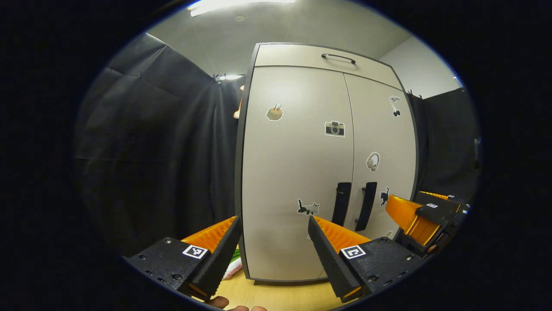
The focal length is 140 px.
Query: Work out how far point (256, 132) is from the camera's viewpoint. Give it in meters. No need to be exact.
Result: 0.29 meters
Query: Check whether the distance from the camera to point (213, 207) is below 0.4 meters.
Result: no
